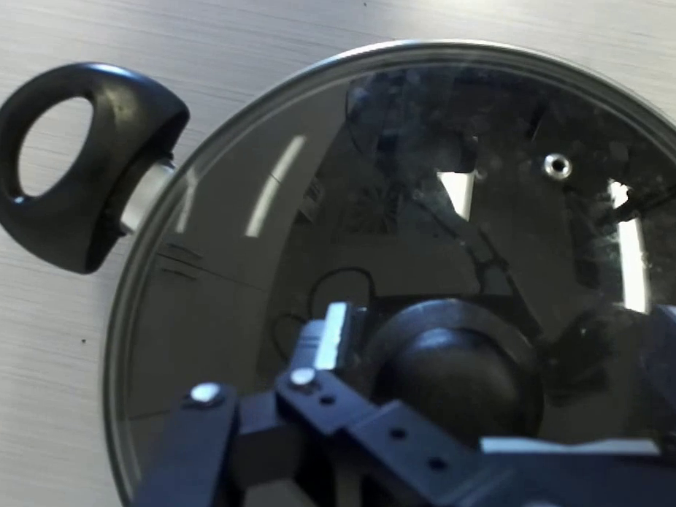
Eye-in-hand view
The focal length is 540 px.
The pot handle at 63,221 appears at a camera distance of 21.9 cm.
